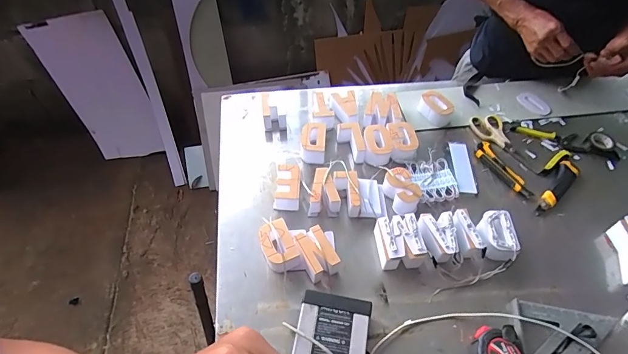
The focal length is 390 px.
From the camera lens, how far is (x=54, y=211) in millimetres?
1838

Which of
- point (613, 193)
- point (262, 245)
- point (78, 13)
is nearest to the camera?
point (262, 245)

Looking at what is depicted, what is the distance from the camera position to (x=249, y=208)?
31.35 inches

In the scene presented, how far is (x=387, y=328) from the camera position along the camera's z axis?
65.2cm

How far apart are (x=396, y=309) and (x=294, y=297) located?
178mm

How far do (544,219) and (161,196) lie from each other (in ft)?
4.833

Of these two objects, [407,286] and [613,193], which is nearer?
[407,286]

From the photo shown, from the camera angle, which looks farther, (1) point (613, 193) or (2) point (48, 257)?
(2) point (48, 257)

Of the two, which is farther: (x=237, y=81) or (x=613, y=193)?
(x=237, y=81)

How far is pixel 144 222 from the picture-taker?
5.366ft

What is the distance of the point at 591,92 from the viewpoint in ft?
3.429

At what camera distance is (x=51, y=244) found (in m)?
1.802

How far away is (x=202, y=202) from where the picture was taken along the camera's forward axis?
1713 mm

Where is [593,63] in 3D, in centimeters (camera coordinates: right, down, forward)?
(62.3, -25.3, 87.2)

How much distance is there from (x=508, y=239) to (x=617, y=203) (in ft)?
1.055

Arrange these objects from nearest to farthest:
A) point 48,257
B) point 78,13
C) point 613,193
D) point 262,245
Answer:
point 262,245
point 613,193
point 78,13
point 48,257

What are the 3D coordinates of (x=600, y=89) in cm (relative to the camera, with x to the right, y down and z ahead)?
(77.0, -23.6, 104.9)

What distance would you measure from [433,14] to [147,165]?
1.471 m

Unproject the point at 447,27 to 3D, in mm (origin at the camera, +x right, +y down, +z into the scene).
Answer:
(562, -629, 1648)

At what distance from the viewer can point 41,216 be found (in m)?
1.835

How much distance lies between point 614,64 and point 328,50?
3.488 feet

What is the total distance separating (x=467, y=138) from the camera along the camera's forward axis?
92.6 centimetres

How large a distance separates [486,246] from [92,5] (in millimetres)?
1643
